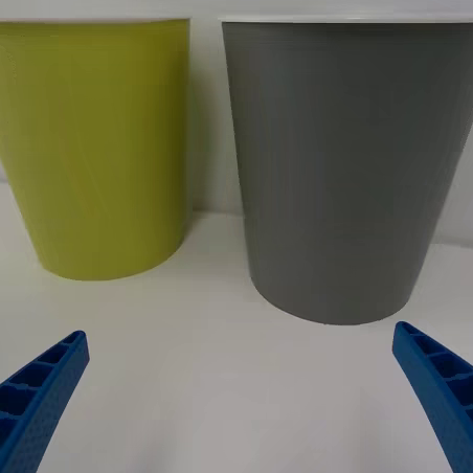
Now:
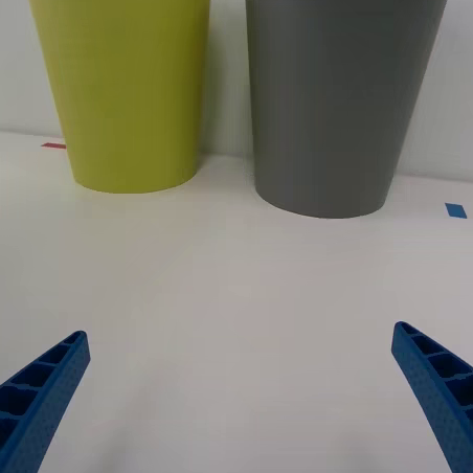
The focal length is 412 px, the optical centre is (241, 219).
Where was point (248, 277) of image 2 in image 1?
[216, 448]
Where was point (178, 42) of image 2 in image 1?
[142, 105]
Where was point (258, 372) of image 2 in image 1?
out of view
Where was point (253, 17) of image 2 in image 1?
[233, 76]
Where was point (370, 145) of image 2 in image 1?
[391, 242]
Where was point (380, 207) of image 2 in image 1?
[404, 304]
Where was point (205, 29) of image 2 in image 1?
[182, 82]
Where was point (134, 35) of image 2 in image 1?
[82, 103]
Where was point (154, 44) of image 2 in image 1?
[109, 111]
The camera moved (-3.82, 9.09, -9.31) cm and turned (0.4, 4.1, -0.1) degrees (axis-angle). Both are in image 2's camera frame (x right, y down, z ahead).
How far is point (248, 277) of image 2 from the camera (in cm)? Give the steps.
In image 1: (216, 448)
Lens distortion: small
With the camera's turn undone = (216, 448) rotated by (-0.4, -4.1, 0.1) degrees = (186, 453)
Parallax in y = 453 − 277 = 176 px
Pixels from centre = 453 − 219 = 234 px
Depth = (focal length × move down − pixels from centre × move ahead) / parallax = (412 × 9.09 − 234 × (-9.31)) / 176 = (3745.08 − (-2178.54)) / 176 = 5923.62 / 176 = 33.7 cm
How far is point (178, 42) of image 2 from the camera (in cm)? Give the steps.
In image 1: (142, 105)
Lens distortion: small
With the camera's turn undone = (142, 105) rotated by (-0.4, -4.1, 0.1) degrees = (111, 106)
Parallax in x = 111 − 178 = -67 px
Pixels from centre = 111 − 241 = -130 px
Depth = (focal length × move right − pixels from centre × move ahead) / parallax = (412 × (-3.82) − (-130) × (-9.31)) / (-67) = (-1573.84 − 1210.3) / (-67) = -2784.14 / (-67) = 41.6 cm
